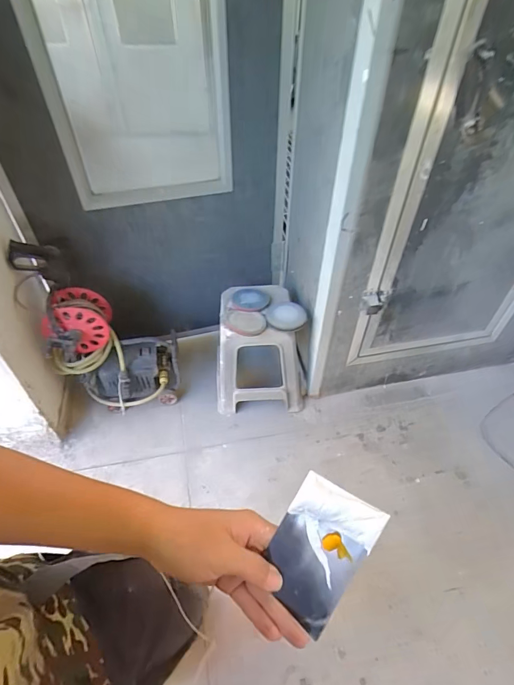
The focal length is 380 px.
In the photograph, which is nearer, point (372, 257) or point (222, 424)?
point (372, 257)

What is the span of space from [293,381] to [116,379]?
0.702 m

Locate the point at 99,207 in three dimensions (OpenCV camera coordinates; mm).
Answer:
(-555, -478, 1331)

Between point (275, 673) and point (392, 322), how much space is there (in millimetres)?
1150

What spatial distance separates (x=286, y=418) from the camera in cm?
154.5

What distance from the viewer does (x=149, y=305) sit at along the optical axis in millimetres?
1636

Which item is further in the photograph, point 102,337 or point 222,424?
point 222,424

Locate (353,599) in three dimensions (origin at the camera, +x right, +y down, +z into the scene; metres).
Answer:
(0.297, 0.791, 1.161)

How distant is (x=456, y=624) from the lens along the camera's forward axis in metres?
1.124

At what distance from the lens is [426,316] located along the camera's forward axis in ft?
4.648

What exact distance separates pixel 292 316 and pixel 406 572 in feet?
2.991

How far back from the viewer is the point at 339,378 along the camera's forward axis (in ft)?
5.176

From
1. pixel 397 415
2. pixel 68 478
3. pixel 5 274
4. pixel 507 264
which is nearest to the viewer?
pixel 68 478

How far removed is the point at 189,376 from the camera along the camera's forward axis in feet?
5.404

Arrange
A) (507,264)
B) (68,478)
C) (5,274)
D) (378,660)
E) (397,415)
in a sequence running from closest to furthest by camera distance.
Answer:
1. (68,478)
2. (378,660)
3. (5,274)
4. (507,264)
5. (397,415)

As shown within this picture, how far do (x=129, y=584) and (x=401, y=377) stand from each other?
141.0 cm

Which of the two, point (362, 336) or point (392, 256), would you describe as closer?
point (392, 256)

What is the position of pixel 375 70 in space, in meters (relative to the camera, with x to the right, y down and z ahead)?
(0.263, -0.604, 0.836)

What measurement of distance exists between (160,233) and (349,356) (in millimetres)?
868

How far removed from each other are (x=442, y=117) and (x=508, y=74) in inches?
5.88

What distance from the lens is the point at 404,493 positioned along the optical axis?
1.395m

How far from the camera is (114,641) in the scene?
49.5cm

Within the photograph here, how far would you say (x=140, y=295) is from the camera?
1.594m
